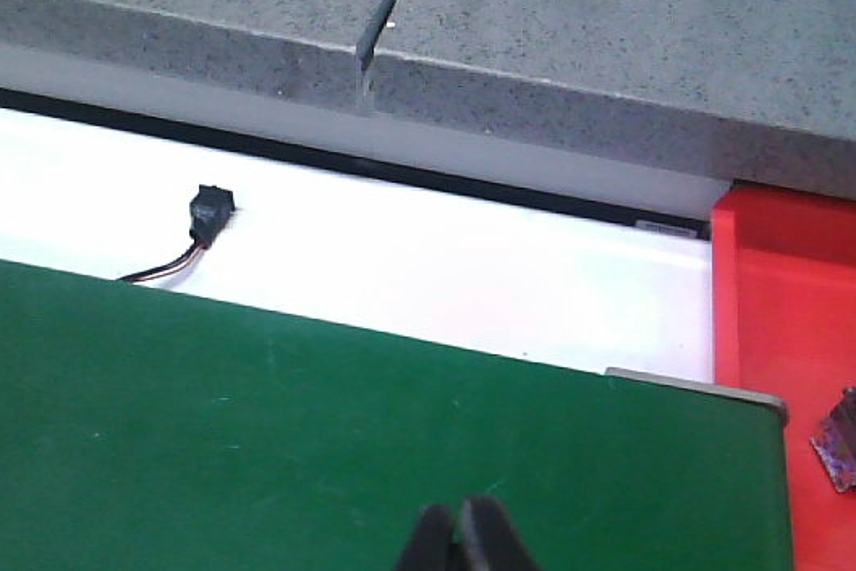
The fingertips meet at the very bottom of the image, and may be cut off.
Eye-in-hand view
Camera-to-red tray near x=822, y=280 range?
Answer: roughly 48.2cm
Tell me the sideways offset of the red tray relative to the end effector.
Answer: right: 22.2cm
